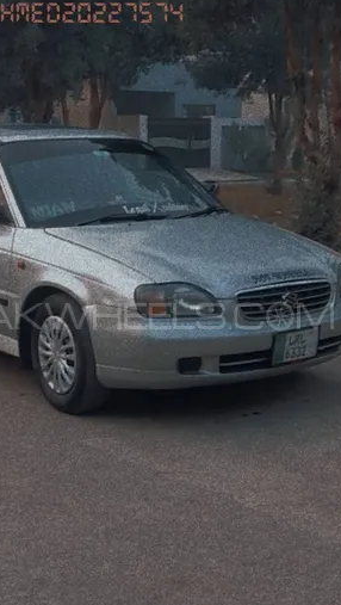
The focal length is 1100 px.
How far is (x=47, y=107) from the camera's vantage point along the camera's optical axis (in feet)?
62.5

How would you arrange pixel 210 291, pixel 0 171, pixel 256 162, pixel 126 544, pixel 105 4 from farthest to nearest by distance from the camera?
pixel 256 162 > pixel 105 4 > pixel 0 171 > pixel 210 291 > pixel 126 544

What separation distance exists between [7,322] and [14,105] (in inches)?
507

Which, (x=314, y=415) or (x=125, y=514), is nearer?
(x=125, y=514)

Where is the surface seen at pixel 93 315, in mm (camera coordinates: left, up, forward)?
(421, -72, 6047)

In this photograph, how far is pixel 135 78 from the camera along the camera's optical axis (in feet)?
72.2

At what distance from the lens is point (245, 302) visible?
5.97 m

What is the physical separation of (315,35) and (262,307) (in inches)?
320

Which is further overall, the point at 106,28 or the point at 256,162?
the point at 256,162

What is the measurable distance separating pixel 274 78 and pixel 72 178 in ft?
66.1

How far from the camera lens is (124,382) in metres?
6.00

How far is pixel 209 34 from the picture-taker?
14.2 metres

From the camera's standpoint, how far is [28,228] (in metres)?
6.64

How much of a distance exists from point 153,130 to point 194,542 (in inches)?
1187

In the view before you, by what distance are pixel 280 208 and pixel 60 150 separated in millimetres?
13114

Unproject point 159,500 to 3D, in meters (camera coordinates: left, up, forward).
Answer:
(0.05, -0.89, 4.96)

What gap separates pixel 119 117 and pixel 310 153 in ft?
78.9

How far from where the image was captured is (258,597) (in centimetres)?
399

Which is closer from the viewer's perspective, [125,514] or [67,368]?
[125,514]

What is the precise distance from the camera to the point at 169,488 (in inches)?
201

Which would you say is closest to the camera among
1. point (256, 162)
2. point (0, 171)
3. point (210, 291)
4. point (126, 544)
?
point (126, 544)

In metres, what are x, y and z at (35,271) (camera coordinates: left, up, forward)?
(0.79, 0.18, 6.43)

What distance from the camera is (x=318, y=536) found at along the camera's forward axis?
14.9ft
